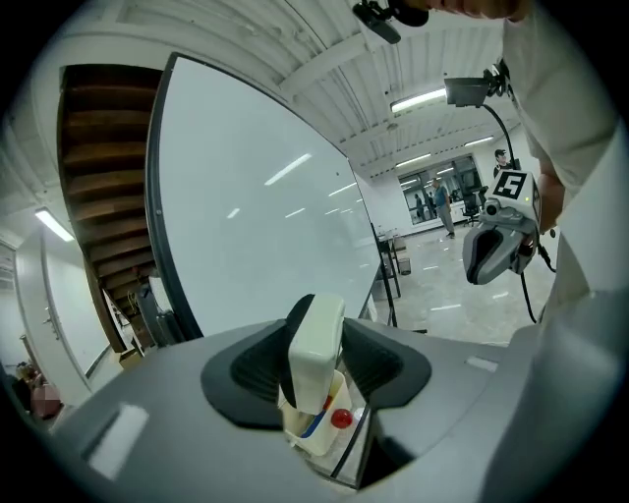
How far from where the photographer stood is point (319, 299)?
102 millimetres

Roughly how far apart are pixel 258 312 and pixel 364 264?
61.3cm

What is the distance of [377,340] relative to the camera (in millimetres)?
67

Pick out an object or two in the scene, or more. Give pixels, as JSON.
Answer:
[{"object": "red marker cap", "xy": [341, 419]}, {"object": "small cream marker box", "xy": [320, 433]}]

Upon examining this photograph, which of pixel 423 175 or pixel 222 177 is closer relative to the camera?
pixel 222 177

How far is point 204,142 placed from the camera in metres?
0.195

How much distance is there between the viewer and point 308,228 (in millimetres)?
403

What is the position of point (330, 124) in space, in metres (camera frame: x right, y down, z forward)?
(0.270, -1.994, 1.966)

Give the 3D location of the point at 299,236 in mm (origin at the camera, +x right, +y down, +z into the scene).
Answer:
(-36, -30, 364)

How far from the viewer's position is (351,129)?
2181mm

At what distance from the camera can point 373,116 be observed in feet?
6.248

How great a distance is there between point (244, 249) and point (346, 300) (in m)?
0.385

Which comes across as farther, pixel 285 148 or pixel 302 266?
pixel 285 148

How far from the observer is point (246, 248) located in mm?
237

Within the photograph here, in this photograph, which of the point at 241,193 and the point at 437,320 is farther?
the point at 437,320

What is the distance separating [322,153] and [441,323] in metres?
1.854

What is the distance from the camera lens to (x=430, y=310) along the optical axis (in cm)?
139.6

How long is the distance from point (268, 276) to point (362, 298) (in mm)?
480
